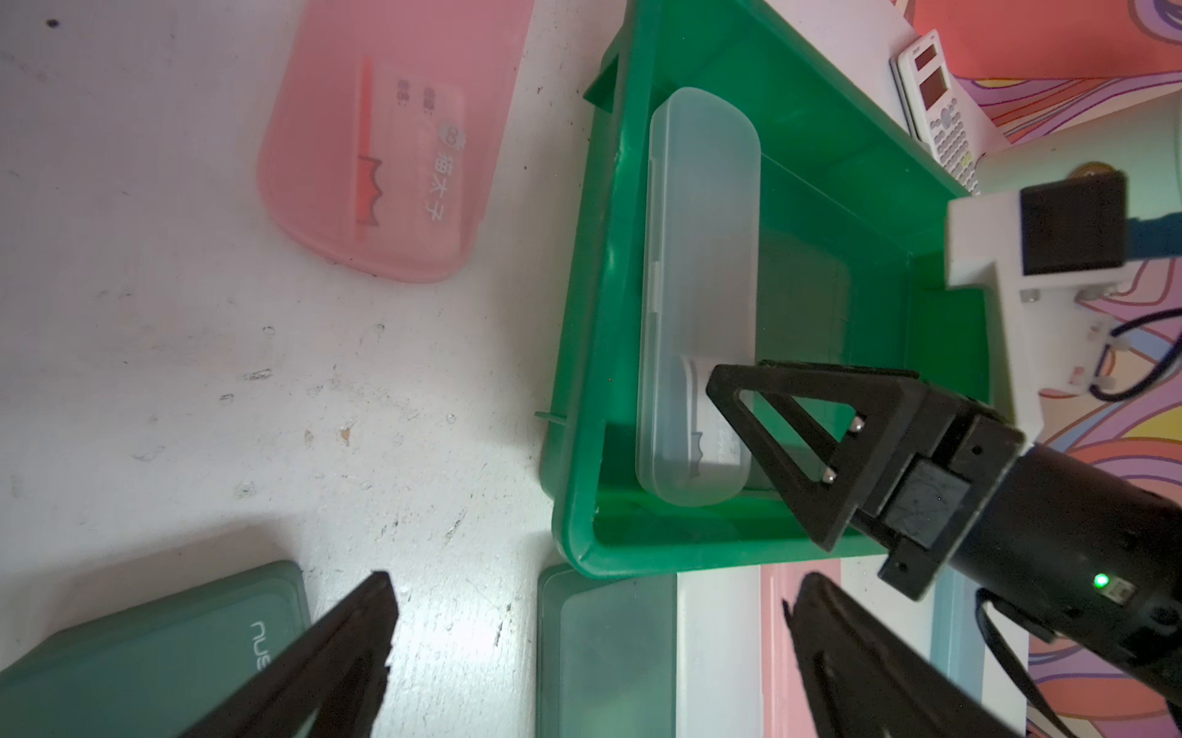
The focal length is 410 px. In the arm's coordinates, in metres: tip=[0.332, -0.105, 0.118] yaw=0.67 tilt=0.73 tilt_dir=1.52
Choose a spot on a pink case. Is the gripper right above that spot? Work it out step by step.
Pink case: at (396, 93)
Where the gripper would land: (474, 494)
Gap right in the image ≈ -0.037 m
Gap up in the image ≈ 0.149 m
Image right, in the arm's axes = (cos(yaw), sin(yaw)) = (cos(0.67), sin(0.67)) = (0.784, 0.621)
Image up, in the arm's axes = (-sin(yaw), cos(yaw)) = (-0.621, 0.784)
Move = gap right × image right + gap up × image up = -0.037 × (0.784, 0.621) + 0.149 × (-0.621, 0.784) = (-0.122, 0.094) m
Goal = tip + move = (0.332, -0.105) + (-0.122, 0.094) = (0.210, -0.011) m
Length of the move = √((-0.122)² + 0.094²) = 0.154 m
Lined up (within 0.02 m)? 0.154 ≥ 0.02, so no
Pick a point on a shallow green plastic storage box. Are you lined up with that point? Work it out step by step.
Shallow green plastic storage box: at (856, 303)
Where the gripper would land: (474, 494)
Gap right in the image ≈ 0.304 m
Gap up in the image ≈ 0.108 m
Image right, in the arm's axes = (cos(yaw), sin(yaw)) = (cos(0.67), sin(0.67)) = (0.784, 0.621)
Image up, in the arm's axes = (-sin(yaw), cos(yaw)) = (-0.621, 0.784)
Move = gap right × image right + gap up × image up = 0.304 × (0.784, 0.621) + 0.108 × (-0.621, 0.784) = (0.171, 0.273) m
Goal = tip + move = (0.332, -0.105) + (0.171, 0.273) = (0.503, 0.168) m
Length of the move = √(0.171² + 0.273²) = 0.322 m
Lined up (within 0.02 m)? 0.322 ≥ 0.02, so no
